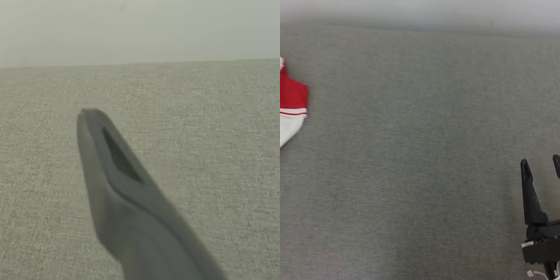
Operator: How much farther into the scene does the surface at (x=3, y=16) lie than the surface at (x=82, y=245)? Don't use digits.
Robot: three hundred eighteen millimetres
Operator: If you measured from the camera, how much farther would the surface at (x=110, y=24) be than the surface at (x=252, y=248)? Don't use digits.
Robot: three hundred sixteen millimetres
Operator: The surface at (x=58, y=77) vs the surface at (x=116, y=190), which is nearer the lens?
Robot: the surface at (x=116, y=190)
Operator: What's the range from the camera to the surface at (x=58, y=269)? Don't use digits.
Robot: one hundred ninety-two millimetres
Operator: I want to know how far the surface at (x=82, y=245) is from the surface at (x=58, y=269). Don't use digits.
Robot: sixteen millimetres
